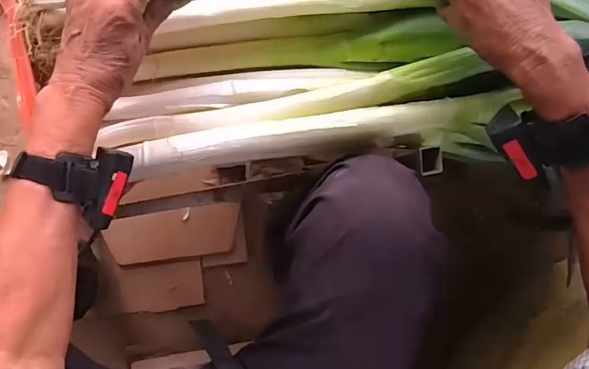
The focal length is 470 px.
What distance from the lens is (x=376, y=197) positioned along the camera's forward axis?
0.383 meters

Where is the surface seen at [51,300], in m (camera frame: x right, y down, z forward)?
(-0.172, 0.086, 0.297)

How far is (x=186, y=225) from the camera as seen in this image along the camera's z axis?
792 millimetres

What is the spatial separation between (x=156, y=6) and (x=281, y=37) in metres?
0.137

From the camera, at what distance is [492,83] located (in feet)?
1.464

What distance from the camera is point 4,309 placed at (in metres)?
0.272

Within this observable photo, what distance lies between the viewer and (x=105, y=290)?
75.8 cm

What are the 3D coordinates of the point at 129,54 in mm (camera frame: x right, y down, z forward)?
(-129, -106, 351)

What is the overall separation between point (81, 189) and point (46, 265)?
0.278 ft

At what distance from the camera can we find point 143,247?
771mm

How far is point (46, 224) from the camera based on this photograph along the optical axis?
12.14 inches

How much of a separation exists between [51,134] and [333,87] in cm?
25.0

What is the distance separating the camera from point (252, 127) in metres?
0.423

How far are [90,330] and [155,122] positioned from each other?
0.514 metres

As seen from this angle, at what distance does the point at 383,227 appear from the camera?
37.9 centimetres

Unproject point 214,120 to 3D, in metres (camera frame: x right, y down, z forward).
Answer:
(-0.074, -0.059, 0.428)
